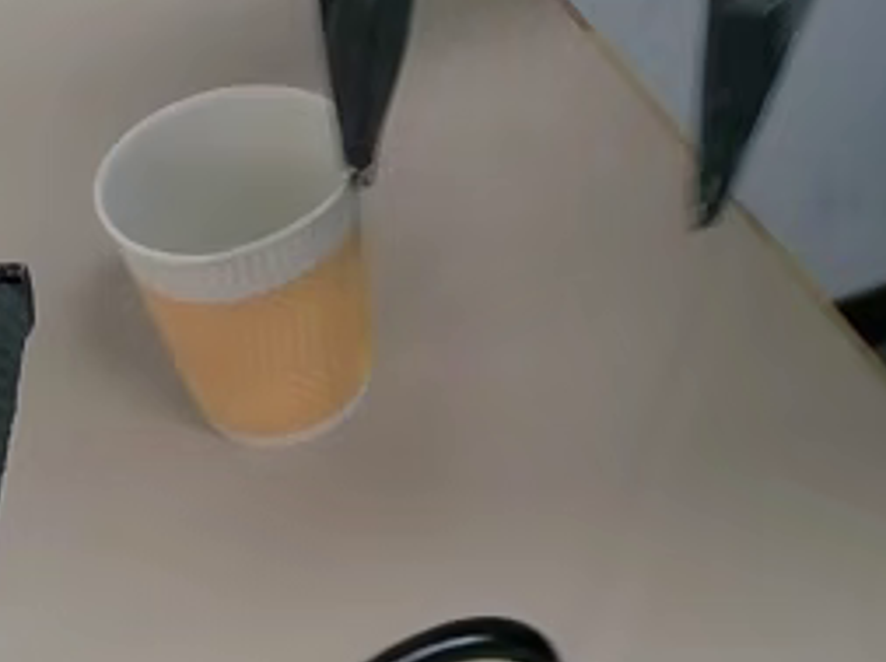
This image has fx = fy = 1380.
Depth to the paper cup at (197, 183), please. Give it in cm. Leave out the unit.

38

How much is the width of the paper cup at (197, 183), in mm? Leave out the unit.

57

